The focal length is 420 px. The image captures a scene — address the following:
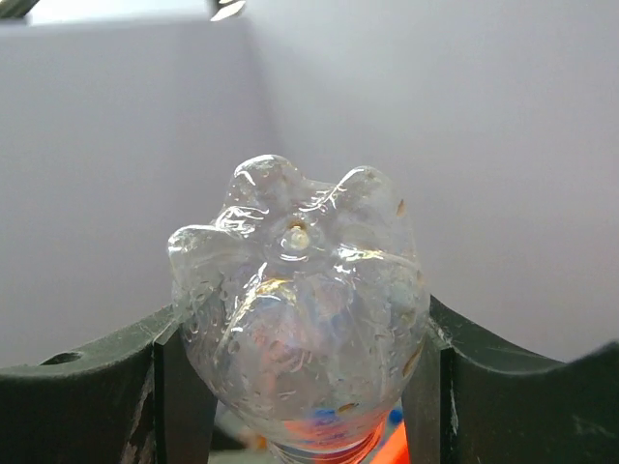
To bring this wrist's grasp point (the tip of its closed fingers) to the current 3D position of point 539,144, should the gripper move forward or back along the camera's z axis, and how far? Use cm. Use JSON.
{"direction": "forward", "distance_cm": 35.4}

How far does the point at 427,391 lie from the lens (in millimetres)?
90

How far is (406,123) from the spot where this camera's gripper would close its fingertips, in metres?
0.499

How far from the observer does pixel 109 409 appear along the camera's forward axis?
64mm

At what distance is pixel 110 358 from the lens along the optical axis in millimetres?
75

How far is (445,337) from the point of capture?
85 millimetres

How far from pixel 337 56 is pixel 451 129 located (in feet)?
0.671

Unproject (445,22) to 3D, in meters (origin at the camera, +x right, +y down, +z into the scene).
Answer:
(0.172, -0.265, 0.519)

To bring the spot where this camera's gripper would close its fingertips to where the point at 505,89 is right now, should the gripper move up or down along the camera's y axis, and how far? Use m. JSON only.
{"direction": "up", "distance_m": 0.194}

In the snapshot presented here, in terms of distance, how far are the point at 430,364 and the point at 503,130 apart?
0.514 m

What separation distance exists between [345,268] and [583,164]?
0.508 metres

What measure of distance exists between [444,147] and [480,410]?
56.1cm

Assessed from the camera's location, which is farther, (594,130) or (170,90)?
(170,90)

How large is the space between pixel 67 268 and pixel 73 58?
290 millimetres

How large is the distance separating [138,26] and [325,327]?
2.198 feet

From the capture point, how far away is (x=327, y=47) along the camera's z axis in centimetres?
62.9

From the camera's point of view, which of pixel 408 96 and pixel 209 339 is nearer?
pixel 209 339

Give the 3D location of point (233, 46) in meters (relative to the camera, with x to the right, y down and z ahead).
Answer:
(-0.125, -0.307, 0.699)

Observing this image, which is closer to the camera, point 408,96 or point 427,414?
point 427,414

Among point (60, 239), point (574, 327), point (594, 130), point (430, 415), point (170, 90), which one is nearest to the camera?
point (430, 415)

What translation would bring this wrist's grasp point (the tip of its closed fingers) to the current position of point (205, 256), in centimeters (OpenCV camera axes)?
(-2.6, -1.2, -4.9)

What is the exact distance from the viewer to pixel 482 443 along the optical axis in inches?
2.43

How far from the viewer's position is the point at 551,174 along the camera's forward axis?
50.8cm

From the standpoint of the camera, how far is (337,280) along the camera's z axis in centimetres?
9.7

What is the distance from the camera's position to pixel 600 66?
0.439 metres

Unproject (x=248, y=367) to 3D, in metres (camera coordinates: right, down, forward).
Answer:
(-0.013, 0.029, 0.090)

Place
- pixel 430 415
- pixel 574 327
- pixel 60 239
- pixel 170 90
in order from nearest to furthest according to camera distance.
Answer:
pixel 430 415, pixel 574 327, pixel 60 239, pixel 170 90
